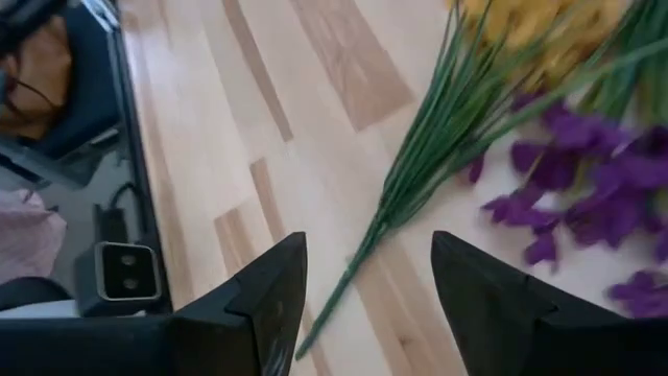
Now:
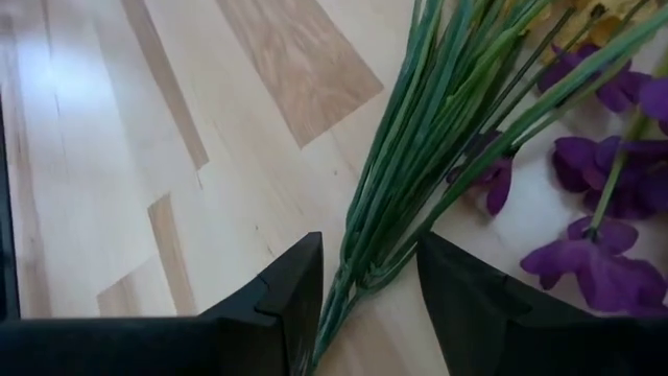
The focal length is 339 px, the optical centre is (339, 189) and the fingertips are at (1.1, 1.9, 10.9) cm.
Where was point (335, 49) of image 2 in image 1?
[384, 70]
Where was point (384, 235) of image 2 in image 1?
[405, 195]
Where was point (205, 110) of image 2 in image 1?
[291, 102]
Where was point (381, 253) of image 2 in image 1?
[402, 205]
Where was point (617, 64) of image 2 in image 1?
[550, 103]
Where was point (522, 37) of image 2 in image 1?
[502, 79]
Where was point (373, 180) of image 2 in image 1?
[403, 159]
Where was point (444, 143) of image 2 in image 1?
[447, 140]
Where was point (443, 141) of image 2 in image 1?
[446, 138]
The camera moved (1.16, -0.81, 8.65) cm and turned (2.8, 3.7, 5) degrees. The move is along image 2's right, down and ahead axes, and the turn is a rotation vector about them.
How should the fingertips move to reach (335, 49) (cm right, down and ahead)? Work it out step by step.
Same point in image 1: (384, 70)
Lens distortion: small
With the camera's turn undone = (384, 70) rotated by (-2.8, -3.7, -5) degrees = (352, 86)
Shift in y = 86 - 49 = 37 px
Pixels from centre = 86 - 189 = -103 px
Depth = (focal length · move down - pixels from centre · move ahead) / shift = (339 · (-0.81) - (-103) · 8.65) / 37 = (-274.59 - (-890.95)) / 37 = 616.36 / 37 = 16.7 cm
Right of the camera = (x - centre x) · depth / focal length = (335 - 339) · 16.7 / 339 = -0.2 cm
Down from the camera = (y - centre y) · depth / focal length = (49 - 189) · 16.7 / 339 = -6.9 cm
From the fingertips = (right, down, depth) - fingertips = (-0.2, -6.9, 16.7) - (1.1, 1.9, 10.9) = (-1.3, -8.8, 5.8) cm
If I closed now, would that point be between the fingertips? no
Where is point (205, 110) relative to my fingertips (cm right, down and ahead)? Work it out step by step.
Same point in image 1: (291, 102)
Lens distortion: small
With the camera's turn undone = (291, 102) rotated by (-2.8, -3.7, -5) degrees = (262, 124)
Shift in x = 262 - 205 = 57 px
Pixels from centre = 262 - 339 = -77 px
Depth = (focal length · move right - pixels from centre · move ahead) / shift = (339 · 1.16 - (-77) · 8.65) / 57 = (393.24 - (-666.05)) / 57 = 1059.29 / 57 = 18.6 cm
Right of the camera = (x - centre x) · depth / focal length = (205 - 339) · 18.6 / 339 = -7.4 cm
Down from the camera = (y - centre y) · depth / focal length = (110 - 189) · 18.6 / 339 = -4.3 cm
From the fingertips = (right, down, depth) - fingertips = (-7.4, -4.3, 18.6) - (1.1, 1.9, 10.9) = (-8.5, -6.2, 7.7) cm
If I closed now, would that point be between the fingertips? no
